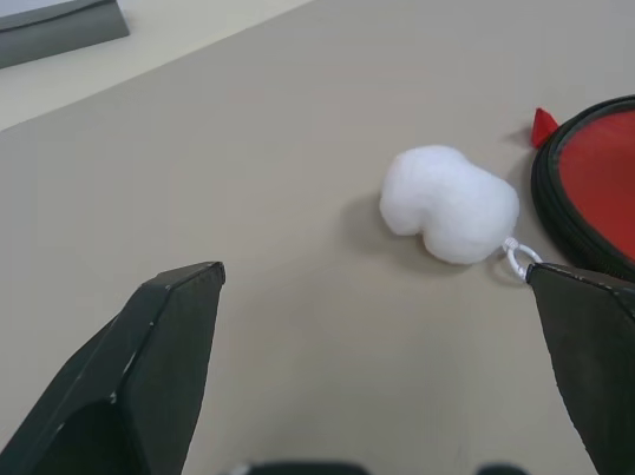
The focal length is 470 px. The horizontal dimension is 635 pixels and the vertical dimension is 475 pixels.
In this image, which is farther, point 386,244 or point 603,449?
point 386,244

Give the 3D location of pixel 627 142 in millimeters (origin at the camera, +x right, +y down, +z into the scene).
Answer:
(176, -54, 254)

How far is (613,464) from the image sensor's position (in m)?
0.07

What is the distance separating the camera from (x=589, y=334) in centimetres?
7.6

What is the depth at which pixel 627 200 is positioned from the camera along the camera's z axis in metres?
0.23

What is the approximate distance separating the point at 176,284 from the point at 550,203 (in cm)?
20.7

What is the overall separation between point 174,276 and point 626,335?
0.08m

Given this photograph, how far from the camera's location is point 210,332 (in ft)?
0.31

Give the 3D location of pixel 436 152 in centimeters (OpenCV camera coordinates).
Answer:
(5.5, -4.0, 21.5)

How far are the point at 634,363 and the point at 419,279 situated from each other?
0.471ft

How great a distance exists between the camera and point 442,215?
0.678 ft

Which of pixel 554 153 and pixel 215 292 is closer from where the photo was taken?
pixel 215 292

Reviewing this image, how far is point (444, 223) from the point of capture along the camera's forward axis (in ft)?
0.68

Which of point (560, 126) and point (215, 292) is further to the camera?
point (560, 126)

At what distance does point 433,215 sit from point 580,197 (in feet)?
0.27

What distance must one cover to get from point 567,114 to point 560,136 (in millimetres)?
46

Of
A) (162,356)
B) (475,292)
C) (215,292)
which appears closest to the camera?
(162,356)

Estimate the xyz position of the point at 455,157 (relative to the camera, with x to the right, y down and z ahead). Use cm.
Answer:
(6.4, -3.7, 21.5)

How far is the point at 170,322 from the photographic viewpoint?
73 mm

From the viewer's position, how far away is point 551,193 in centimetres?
23.1

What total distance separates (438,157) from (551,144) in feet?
0.29

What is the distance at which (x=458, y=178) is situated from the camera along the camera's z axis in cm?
20.5

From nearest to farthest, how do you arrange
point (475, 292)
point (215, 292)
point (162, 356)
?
point (162, 356), point (215, 292), point (475, 292)
